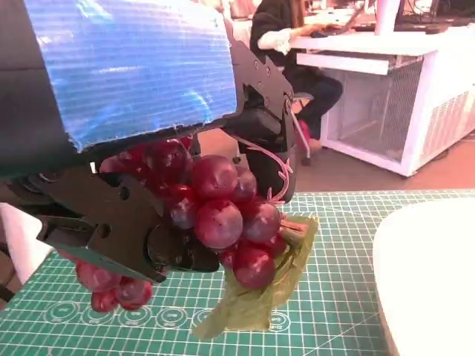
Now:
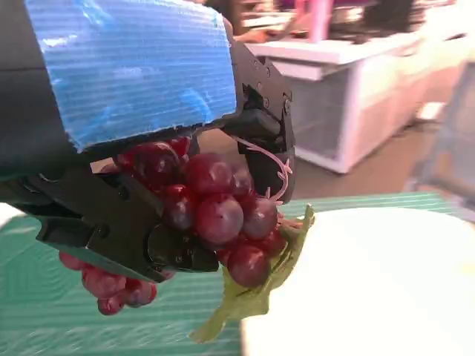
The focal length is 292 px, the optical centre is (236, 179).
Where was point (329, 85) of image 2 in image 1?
[396, 81]
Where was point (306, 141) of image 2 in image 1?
[365, 140]
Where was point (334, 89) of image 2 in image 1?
[401, 84]
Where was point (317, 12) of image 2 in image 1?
[382, 5]
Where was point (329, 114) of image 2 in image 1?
[393, 112]
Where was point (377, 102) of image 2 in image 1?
[450, 99]
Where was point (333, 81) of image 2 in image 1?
[400, 76]
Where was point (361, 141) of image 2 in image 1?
[429, 141]
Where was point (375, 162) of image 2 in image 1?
[445, 165]
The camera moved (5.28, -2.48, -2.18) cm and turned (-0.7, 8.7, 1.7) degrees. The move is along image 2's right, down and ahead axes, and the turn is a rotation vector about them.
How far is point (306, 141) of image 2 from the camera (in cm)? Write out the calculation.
In image 1: (365, 140)
Lens distortion: small
With the camera's turn undone = (365, 140) rotated by (0.7, -8.7, -1.7) degrees = (314, 136)
Parallax in x = 314 - 306 = 8 px, too small to triangulate
Depth by eye ≈ 176.5 cm
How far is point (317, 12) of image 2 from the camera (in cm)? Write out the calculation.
In image 1: (382, 5)
Lens distortion: small
With the camera's turn undone = (382, 5) rotated by (0.7, -8.7, -1.7) degrees = (326, 7)
Parallax in x = 326 - 317 = 9 px, too small to triangulate
Depth by eye ≈ 139.7 cm
